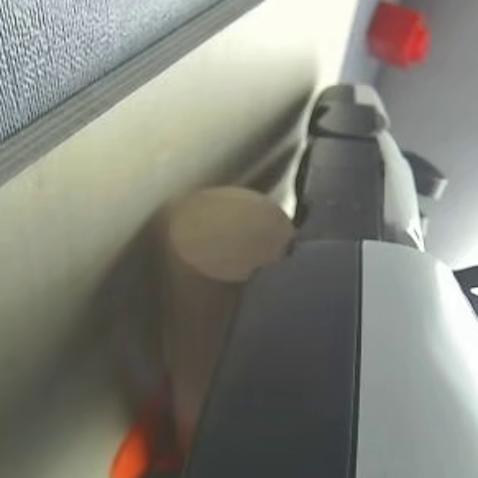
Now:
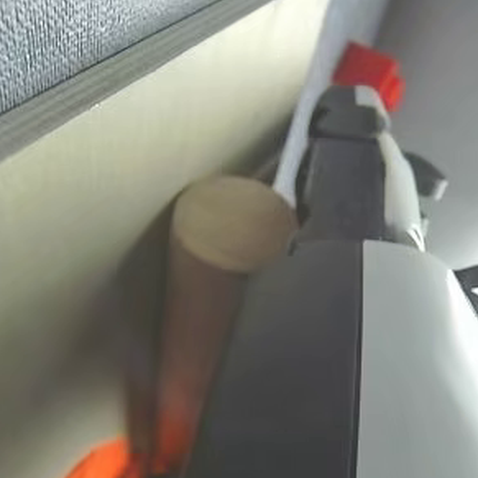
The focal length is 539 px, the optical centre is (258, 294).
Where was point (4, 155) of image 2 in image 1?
[172, 64]
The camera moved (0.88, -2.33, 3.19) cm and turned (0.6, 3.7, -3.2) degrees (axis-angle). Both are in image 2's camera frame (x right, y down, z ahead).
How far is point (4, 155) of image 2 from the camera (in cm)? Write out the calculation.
Match in image 1: (172, 64)
Lens distortion: small
Without the rotation = (172, 64) rotated by (-0.6, -3.7, 3.2) degrees = (149, 63)
Shift in x = 149 − 4 = 145 px
Pixels from centre = 149 − 258 = -109 px
Depth = (focal length × move right − pixels from centre × move ahead) ÷ shift = (539 × 0.88 − (-109) × 3.19) ÷ 145 = (474.32 − (-347.71)) ÷ 145 = 822.03 ÷ 145 = 5.7 cm
